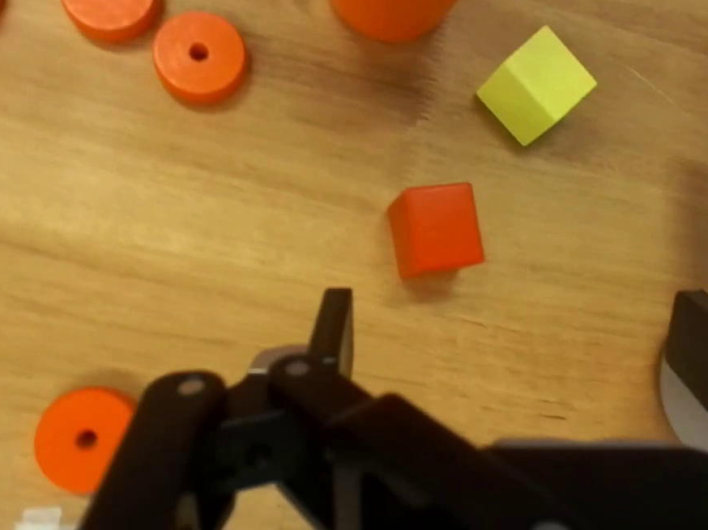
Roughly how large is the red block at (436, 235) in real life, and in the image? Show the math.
True size ≈ 3.4 cm
Edge pixels: (427, 186), (443, 273)
Size in pixels = sqrt((443 - 427)^2 + (273 - 186)^2) = 88 px
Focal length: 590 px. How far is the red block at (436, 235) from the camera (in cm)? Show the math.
Depth = focal length * true size / size in pixels = 590 * 3.4 / 88 = 22.8 cm
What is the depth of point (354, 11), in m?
0.248
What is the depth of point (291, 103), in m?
0.257
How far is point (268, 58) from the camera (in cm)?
25.8
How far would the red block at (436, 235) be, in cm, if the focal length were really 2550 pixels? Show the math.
Depth = focal length * true size / size in pixels = 2550 * 3.4 / 88 = 98.5 cm
